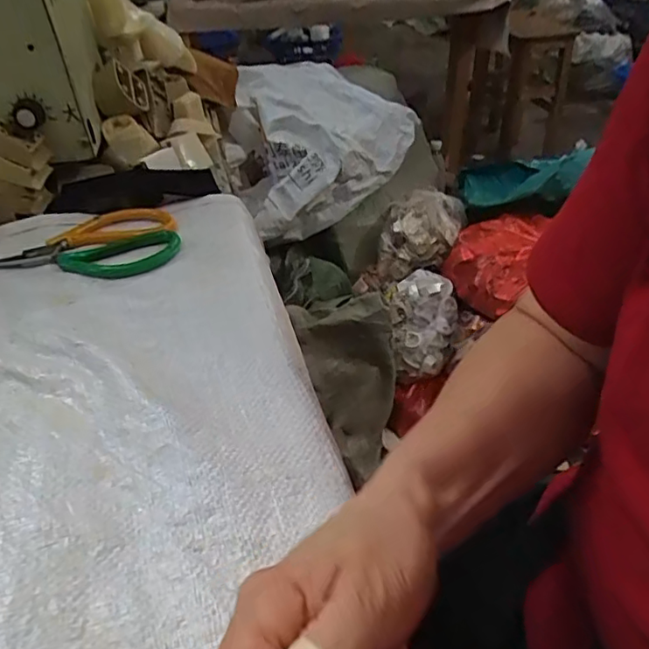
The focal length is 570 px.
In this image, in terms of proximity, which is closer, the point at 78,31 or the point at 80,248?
the point at 80,248

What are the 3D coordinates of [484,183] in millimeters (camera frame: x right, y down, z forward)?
(377, -334, 1351)

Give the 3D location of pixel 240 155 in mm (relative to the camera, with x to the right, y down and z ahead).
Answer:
(-200, -405, 1368)

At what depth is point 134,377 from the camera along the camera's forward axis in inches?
14.29

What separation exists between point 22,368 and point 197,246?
0.186 metres

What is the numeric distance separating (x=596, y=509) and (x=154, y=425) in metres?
0.241

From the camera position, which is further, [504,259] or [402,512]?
[504,259]

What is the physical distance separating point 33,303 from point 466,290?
0.931 m

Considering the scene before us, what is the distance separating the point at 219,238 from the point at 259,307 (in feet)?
0.372

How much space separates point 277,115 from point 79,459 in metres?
1.128

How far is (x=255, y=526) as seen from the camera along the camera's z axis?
0.287 m

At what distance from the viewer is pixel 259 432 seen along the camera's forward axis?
1.108 feet

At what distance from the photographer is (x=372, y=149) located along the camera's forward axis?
1324 millimetres

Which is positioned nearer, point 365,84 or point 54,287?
point 54,287

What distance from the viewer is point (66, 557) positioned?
0.911ft

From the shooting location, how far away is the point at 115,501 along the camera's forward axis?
30.5 centimetres

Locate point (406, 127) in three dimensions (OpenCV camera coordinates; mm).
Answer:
(195, -471, 1363)

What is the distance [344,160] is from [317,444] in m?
1.067

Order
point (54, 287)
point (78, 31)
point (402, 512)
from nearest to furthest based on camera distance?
point (402, 512)
point (54, 287)
point (78, 31)

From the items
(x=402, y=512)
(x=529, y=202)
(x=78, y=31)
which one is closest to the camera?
(x=402, y=512)

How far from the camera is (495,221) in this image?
1306mm

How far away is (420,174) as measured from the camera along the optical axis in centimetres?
145.3

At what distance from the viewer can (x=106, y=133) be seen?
609 mm
